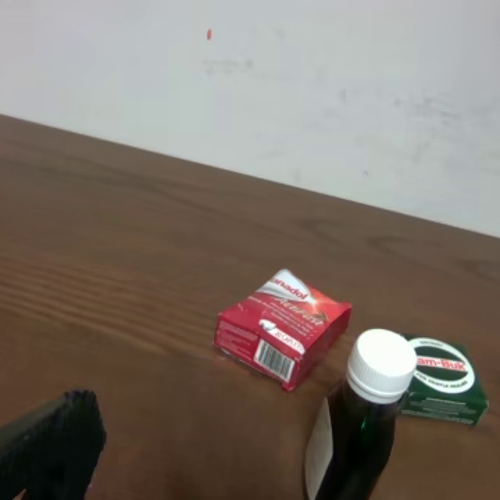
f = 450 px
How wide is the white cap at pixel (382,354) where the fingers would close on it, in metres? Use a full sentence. Edge to edge, the white cap at pixel (382,354) spans 0.028 m.
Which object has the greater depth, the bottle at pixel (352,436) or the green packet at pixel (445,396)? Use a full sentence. Seen from the camera, of the bottle at pixel (352,436) and the green packet at pixel (445,396) the further one is the green packet.
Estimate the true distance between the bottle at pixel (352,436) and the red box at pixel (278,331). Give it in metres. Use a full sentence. The vector from the bottle at pixel (352,436) to the red box at pixel (278,331) has a length of 0.113 m.
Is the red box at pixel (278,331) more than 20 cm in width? Nope.
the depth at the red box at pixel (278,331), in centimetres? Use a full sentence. The distance between the lens and the red box at pixel (278,331) is 31.6 cm.
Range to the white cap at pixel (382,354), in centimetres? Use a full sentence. Measured from the camera, the white cap at pixel (382,354) is 20.5 cm away.
